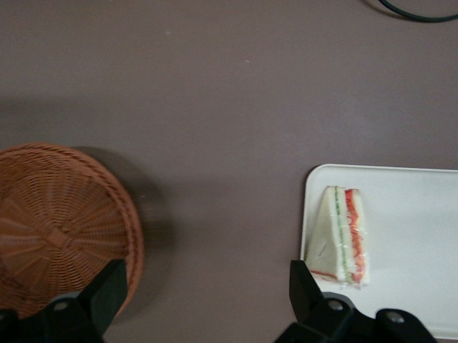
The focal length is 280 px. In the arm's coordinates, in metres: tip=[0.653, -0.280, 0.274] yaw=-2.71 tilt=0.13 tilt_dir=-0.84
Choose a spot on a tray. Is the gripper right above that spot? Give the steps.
Tray: at (407, 242)
Going straight down, the gripper lands at: (228, 200)
Error right in the picture ~ 0.277 m
Error up in the picture ~ -0.067 m
Picture right, in the arm's axes = (cos(yaw), sin(yaw)) = (cos(-2.71), sin(-2.71)) = (-0.908, -0.418)
Picture up, in the arm's axes = (-sin(yaw), cos(yaw)) = (0.418, -0.908)
Move = error right * picture right + error up * picture up = 0.277 * (-0.908, -0.418) + (-0.067) * (0.418, -0.908) = (-0.280, -0.055) m
New position = tip + move = (0.653, -0.280) + (-0.280, -0.055) = (0.373, -0.335) m
Length of the move = sqrt((-0.280)**2 + (-0.055)**2) = 0.285 m
Lined up (within 0.02 m)? 0.285 >= 0.02, so no
